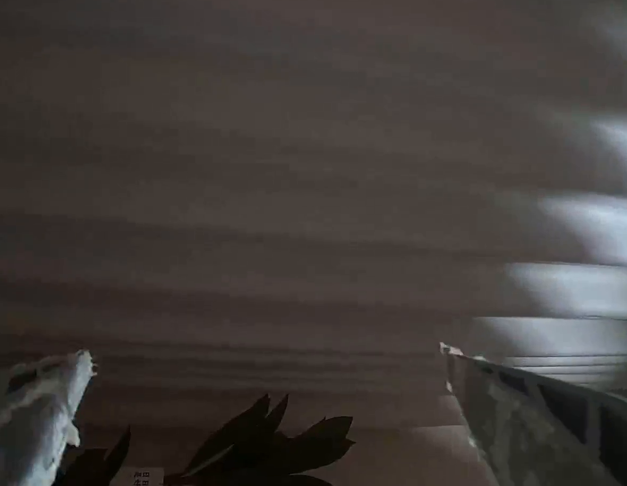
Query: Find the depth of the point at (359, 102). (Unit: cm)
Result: 97.5 cm
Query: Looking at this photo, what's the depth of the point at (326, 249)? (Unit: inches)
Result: 46.9 in
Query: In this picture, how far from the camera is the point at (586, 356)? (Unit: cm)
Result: 177.0 cm
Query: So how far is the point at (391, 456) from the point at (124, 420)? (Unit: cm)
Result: 85.0 cm
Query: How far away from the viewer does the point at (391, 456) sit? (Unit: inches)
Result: 66.3 in
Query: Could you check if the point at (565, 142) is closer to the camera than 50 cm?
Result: nope
